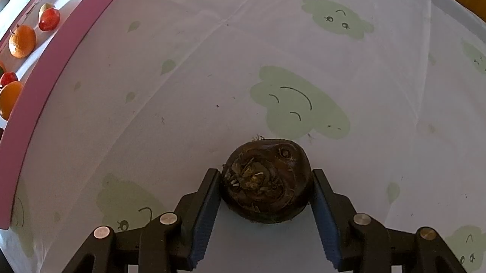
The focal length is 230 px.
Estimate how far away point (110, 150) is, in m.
0.125
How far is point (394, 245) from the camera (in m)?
0.064
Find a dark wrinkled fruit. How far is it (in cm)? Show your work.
Position in the image: (266, 185)
Endpoints: (220, 181), (312, 181)
Span in the image = 312 − 220 = 92 px
Real span ≈ 4.4 cm
Depth = focal length × real span ÷ span in the image = 230 × 4.4 ÷ 92 = 11.0 cm
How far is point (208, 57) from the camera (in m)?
0.159
